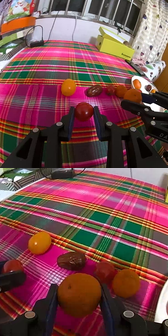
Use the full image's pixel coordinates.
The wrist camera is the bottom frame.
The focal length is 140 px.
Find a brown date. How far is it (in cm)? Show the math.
Pixel: (71, 260)
Endpoints: (56, 261), (86, 261)
Span in the image = 86 - 56 = 30 px
Physical span ~ 4.1 cm
Distance = focal length * physical span / span in the image = 140 * 4.1 / 30 = 19.1 cm
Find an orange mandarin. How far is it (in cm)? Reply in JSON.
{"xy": [79, 294], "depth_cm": 9.7}
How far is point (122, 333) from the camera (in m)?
0.07
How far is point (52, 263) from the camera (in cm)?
21.2
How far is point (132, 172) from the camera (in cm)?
56.6
